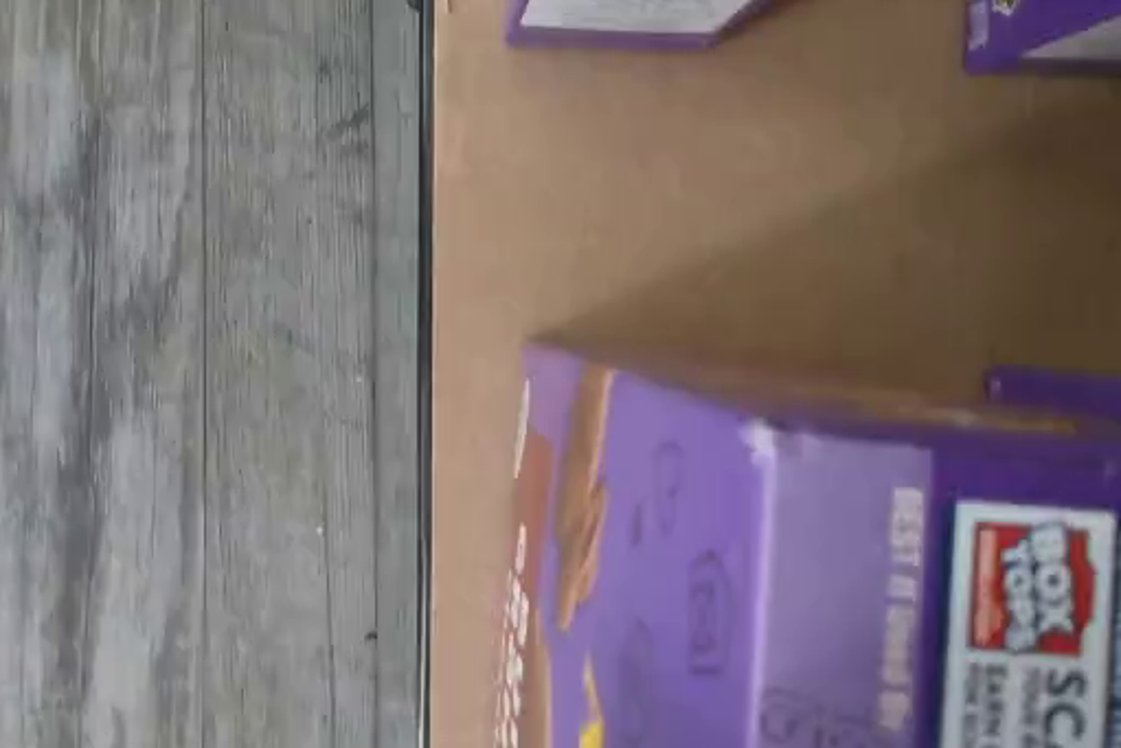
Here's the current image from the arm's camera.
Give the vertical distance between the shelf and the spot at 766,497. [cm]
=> Relative to the shelf, the height of the spot at 766,497 is 19.9 cm.
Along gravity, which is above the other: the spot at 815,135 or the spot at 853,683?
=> Of the spot at 815,135 and the spot at 853,683, the spot at 853,683 is higher.
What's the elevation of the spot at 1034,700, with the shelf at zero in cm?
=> The spot at 1034,700 is 20.1 cm above the shelf.
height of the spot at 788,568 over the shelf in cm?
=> The spot at 788,568 is 20.1 cm above the shelf.
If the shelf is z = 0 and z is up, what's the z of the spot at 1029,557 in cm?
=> Relative to the shelf, the height of the spot at 1029,557 is 20.1 cm.
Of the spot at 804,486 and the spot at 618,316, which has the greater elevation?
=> The one that's higher is the spot at 804,486.
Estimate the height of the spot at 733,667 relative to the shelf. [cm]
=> Relative to the shelf, the height of the spot at 733,667 is 19.5 cm.
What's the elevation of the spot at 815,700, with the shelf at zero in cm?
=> Relative to the shelf, the height of the spot at 815,700 is 20.1 cm.
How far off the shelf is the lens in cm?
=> The camera is 30.3 cm above the shelf.
